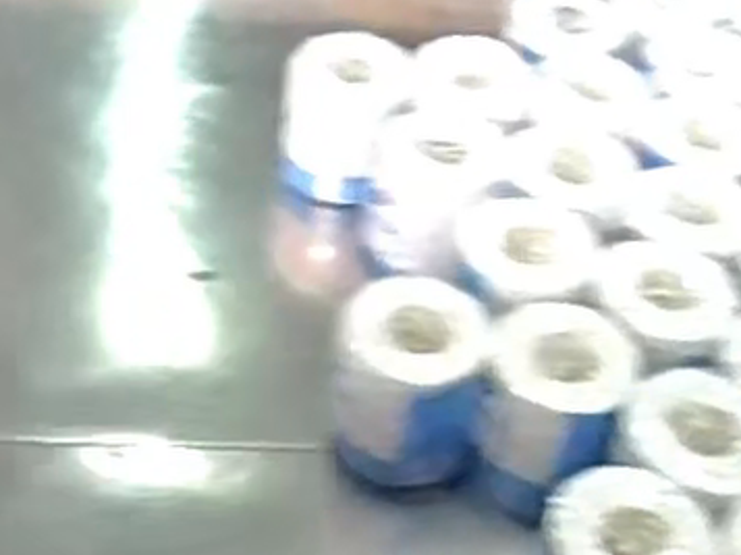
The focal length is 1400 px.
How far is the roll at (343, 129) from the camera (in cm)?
118.7
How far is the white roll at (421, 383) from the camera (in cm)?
97.7
